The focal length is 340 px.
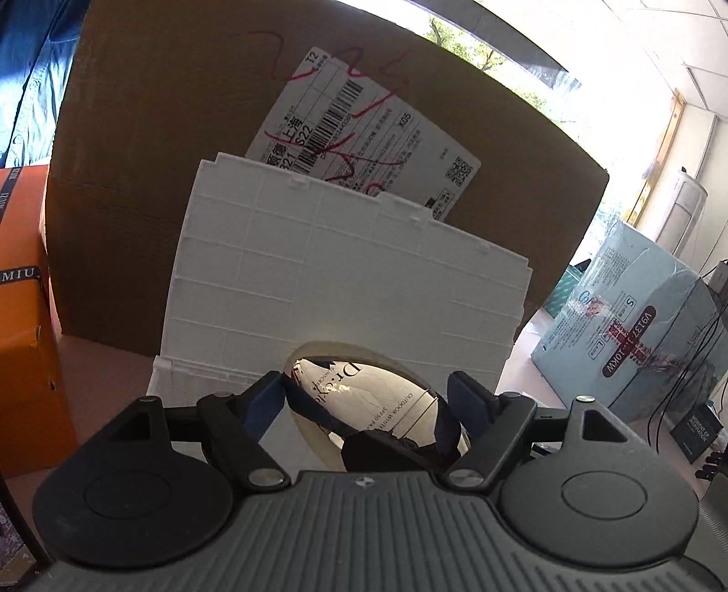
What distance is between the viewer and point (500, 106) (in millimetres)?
186

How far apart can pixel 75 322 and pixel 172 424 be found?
0.716 feet

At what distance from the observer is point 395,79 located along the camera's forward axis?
0.167 meters

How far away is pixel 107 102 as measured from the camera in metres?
0.130

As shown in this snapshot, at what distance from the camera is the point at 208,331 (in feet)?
0.496

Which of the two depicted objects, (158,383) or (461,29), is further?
(461,29)

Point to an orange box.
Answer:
(27, 346)

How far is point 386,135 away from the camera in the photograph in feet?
0.604

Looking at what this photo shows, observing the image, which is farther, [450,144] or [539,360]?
[539,360]

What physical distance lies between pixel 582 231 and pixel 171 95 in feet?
1.066

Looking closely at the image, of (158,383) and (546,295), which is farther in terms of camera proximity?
(546,295)

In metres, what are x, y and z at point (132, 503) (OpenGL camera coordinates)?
(-0.044, -0.038, -0.044)

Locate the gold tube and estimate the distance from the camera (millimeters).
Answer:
(364, 405), 131 millimeters

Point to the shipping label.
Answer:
[364,137]

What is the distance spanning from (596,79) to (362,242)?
3804 mm

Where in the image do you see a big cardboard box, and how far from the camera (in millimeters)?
[150,160], 159 millimeters

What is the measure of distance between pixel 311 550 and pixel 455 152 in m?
0.214

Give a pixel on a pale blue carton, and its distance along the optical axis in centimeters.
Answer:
(637,328), 35.3 centimeters

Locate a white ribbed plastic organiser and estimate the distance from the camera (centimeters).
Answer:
[346, 283], 17.0 centimeters

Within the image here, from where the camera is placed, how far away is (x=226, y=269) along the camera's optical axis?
149mm

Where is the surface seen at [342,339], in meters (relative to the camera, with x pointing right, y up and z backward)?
(-0.012, -0.021, -0.176)

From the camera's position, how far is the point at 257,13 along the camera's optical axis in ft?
0.427

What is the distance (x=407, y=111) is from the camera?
17.9cm
